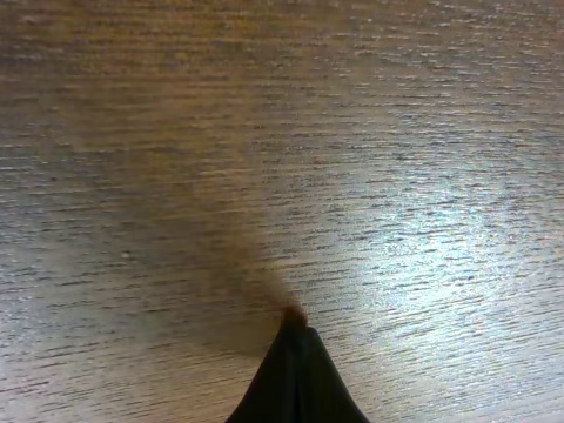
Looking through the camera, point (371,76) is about 6.9 centimeters away.
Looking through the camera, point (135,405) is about 9.7 centimeters away.
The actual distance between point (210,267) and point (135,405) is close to 4.5 centimeters.
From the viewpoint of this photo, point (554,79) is 7.6 centimeters away.
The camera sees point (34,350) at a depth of 8.3 centimeters.
